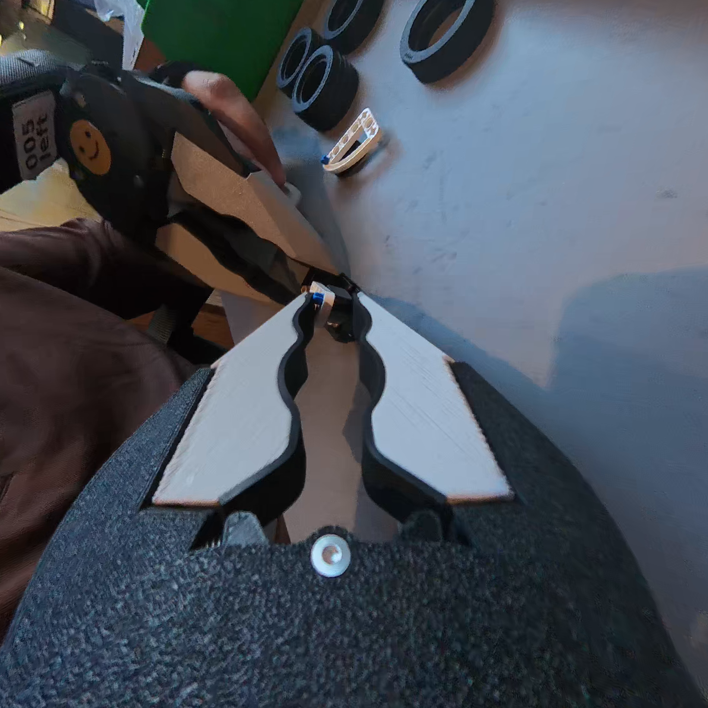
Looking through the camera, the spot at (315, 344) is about 20.2 centimetres away.
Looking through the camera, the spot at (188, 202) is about 18.9 centimetres away.
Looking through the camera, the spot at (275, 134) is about 28.3 centimetres away.
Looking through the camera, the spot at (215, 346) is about 56.0 centimetres away.
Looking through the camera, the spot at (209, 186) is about 16.3 centimetres away.
